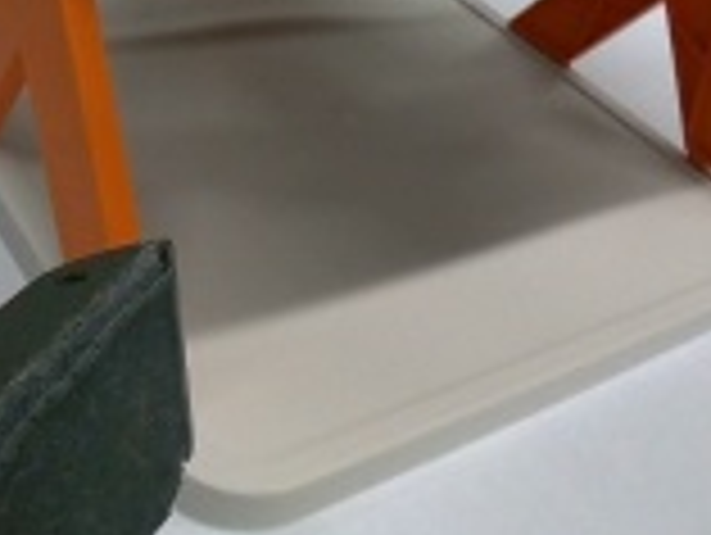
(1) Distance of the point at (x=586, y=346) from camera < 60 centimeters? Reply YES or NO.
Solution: YES
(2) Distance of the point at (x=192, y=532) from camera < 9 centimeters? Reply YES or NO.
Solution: NO
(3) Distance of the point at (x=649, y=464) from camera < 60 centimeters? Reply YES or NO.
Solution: YES
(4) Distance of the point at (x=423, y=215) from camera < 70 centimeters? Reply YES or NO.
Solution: YES
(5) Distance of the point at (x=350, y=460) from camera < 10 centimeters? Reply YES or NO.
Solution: NO
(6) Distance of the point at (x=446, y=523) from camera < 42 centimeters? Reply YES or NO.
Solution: YES
